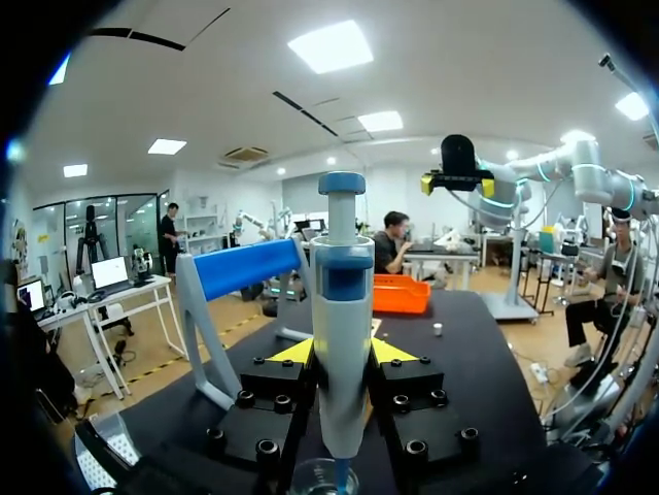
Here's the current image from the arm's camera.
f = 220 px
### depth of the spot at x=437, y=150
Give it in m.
3.90 meters

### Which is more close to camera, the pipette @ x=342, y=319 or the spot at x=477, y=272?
The pipette @ x=342, y=319

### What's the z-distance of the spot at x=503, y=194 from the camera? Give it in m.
0.41 meters

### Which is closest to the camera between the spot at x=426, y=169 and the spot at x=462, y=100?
The spot at x=462, y=100

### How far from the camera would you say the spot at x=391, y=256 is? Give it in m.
2.11 meters

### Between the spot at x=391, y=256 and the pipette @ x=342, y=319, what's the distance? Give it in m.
2.08 meters

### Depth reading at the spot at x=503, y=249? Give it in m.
4.32 meters

